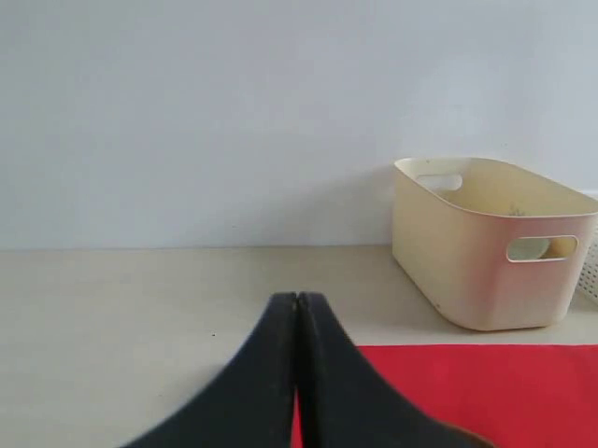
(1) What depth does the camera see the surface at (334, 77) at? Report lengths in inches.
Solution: 24.6
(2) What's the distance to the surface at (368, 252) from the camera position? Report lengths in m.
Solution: 0.698
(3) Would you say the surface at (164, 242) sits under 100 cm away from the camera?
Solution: yes
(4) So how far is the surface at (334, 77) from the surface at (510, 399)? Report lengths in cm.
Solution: 42.8
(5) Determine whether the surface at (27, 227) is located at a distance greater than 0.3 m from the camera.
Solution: yes
